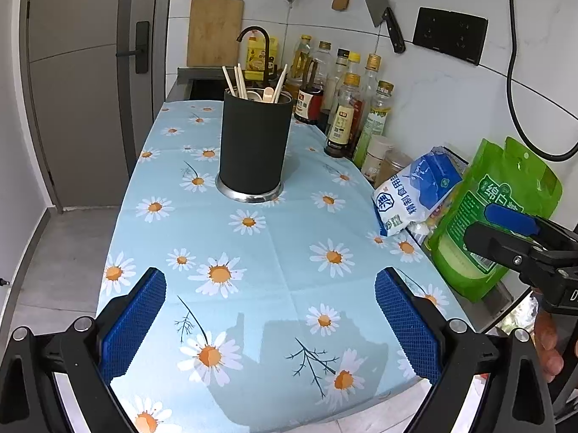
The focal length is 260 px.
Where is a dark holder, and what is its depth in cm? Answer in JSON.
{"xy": [255, 129], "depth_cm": 36.1}
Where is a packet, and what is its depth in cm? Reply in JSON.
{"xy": [406, 198], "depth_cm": 41.3}
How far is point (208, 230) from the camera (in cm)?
36.0
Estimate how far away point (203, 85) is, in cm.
108.4
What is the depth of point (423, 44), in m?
0.392
